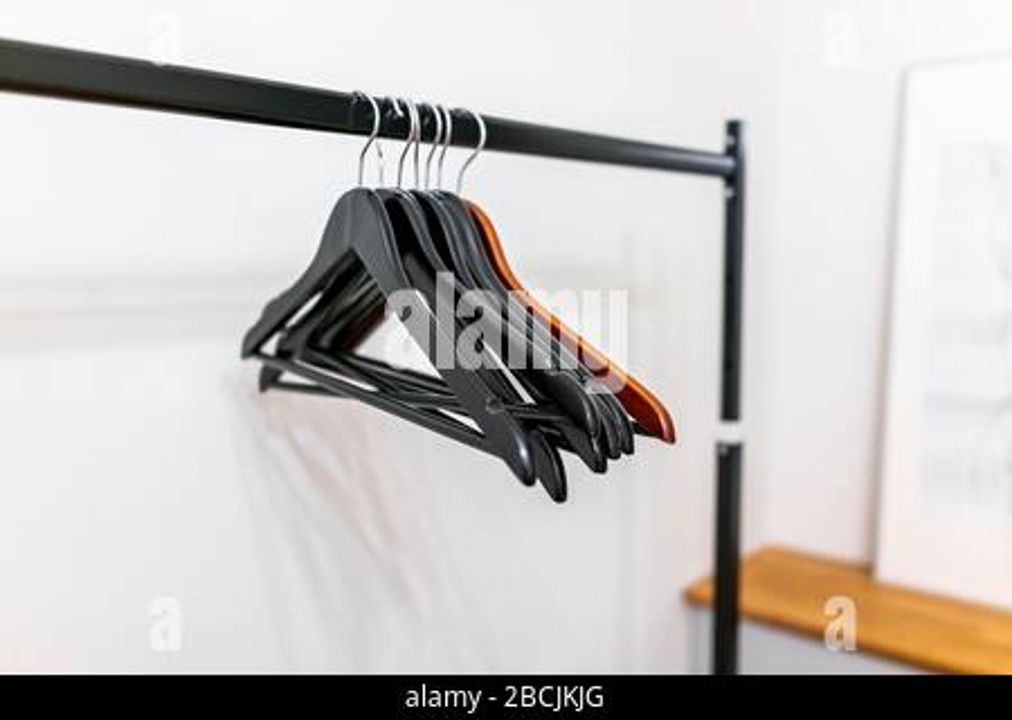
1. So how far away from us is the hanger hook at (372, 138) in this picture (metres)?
1.17 metres
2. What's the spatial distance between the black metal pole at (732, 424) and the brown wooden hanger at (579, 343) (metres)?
0.54 metres
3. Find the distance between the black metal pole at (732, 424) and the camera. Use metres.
1.64 metres
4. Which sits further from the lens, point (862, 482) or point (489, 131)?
point (862, 482)
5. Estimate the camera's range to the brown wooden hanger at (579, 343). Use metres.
1.14 metres
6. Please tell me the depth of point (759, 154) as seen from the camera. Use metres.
2.13 metres
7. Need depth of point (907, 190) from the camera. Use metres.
1.99 metres
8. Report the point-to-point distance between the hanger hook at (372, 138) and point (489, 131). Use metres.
0.13 metres
